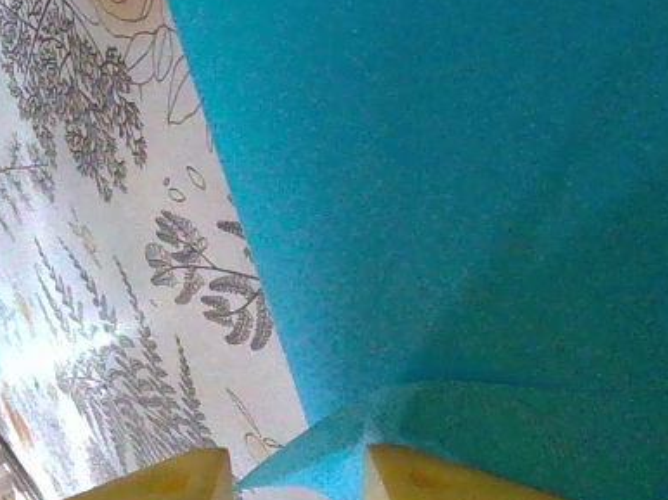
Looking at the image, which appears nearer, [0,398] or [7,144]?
[7,144]

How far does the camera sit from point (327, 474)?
0.099 metres

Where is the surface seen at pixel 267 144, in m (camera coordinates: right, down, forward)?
(-0.009, -0.014, 0.091)

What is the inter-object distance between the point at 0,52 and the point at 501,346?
0.160 m

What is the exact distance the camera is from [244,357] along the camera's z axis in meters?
0.125

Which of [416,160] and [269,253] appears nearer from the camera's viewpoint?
[416,160]

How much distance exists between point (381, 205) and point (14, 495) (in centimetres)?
71.3

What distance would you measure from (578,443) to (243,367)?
0.236 feet

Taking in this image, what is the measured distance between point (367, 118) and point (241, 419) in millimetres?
83

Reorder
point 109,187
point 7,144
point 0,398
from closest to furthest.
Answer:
point 109,187 → point 7,144 → point 0,398

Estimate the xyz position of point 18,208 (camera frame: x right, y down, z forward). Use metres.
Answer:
(-0.106, -0.014, 0.220)

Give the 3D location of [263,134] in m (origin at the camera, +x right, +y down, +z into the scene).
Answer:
(-0.010, -0.016, 0.091)

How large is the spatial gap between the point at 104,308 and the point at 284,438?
0.271ft

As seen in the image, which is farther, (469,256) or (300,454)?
(300,454)

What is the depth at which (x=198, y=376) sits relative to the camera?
14.7 centimetres

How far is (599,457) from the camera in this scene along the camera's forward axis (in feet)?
0.220

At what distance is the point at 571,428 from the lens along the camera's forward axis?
0.068 meters

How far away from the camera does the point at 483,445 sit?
7.7cm

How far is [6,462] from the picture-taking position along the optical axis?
0.625 meters

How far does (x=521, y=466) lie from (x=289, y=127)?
4.8 centimetres

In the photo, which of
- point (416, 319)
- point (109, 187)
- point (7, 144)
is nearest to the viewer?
point (416, 319)

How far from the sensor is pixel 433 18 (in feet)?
0.203

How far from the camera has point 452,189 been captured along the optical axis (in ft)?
0.225
